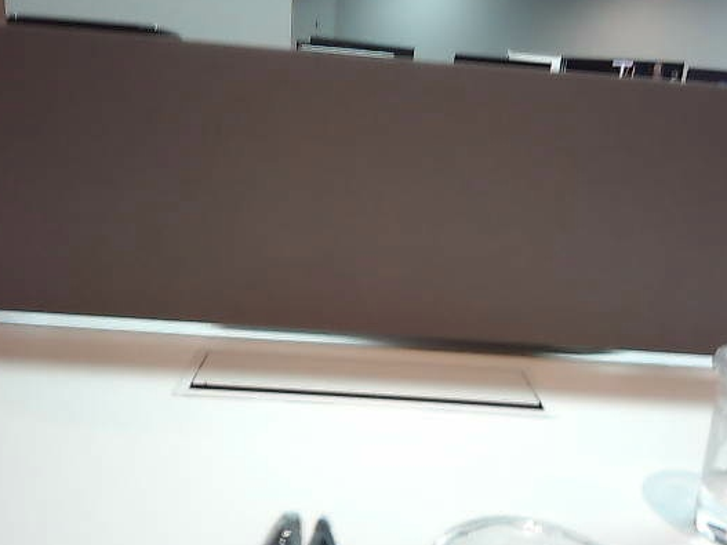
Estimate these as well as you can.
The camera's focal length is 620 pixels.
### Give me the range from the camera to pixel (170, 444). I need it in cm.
approx. 55.2 centimetres

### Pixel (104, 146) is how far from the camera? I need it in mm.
approx. 693 millimetres

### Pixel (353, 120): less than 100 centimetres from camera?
yes

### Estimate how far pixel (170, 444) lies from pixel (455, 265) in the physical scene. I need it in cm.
approx. 37.8 centimetres

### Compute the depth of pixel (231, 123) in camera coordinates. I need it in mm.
approx. 686 millimetres

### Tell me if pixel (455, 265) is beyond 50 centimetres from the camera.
yes

